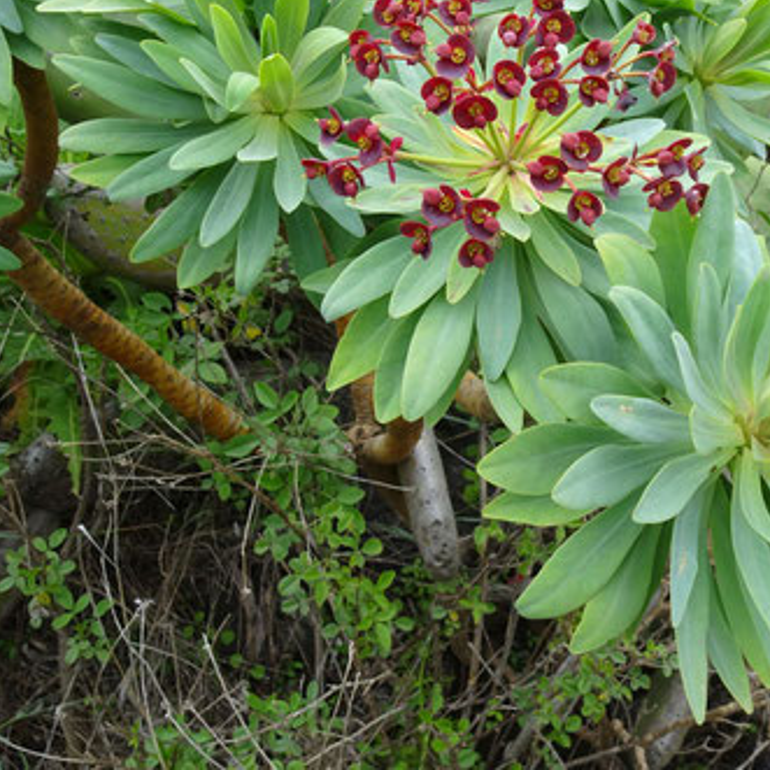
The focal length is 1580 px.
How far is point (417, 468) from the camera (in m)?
0.799
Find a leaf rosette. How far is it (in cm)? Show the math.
Location: (717, 457)
Edges: (694, 713), (726, 182)
Apparent span = sqrt((726 - 694)^2 + (713 - 182)^2) = 532 px
Actual span ≈ 18.1 cm
Depth = focal length * actual span / apparent span = 1580 * 18.1 / 532 = 53.8 cm
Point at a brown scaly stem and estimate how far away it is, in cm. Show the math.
Location: (73, 296)
Edges: (12, 73), (212, 436)
Apparent span = sqrt((212 - 12)^2 + (436 - 73)^2) = 414 px
Actual span ≈ 18.2 cm
Depth = focal length * actual span / apparent span = 1580 * 18.2 / 414 = 69.5 cm
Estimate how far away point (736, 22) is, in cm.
62.7
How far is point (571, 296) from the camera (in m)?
0.558
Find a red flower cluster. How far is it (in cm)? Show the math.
Location: (505, 131)
Edges: (319, 122), (701, 150)
Apparent span = sqrt((701 - 319)^2 + (150 - 122)^2) = 383 px
Actual span ≈ 13.0 cm
Depth = focal length * actual span / apparent span = 1580 * 13.0 / 383 = 53.6 cm
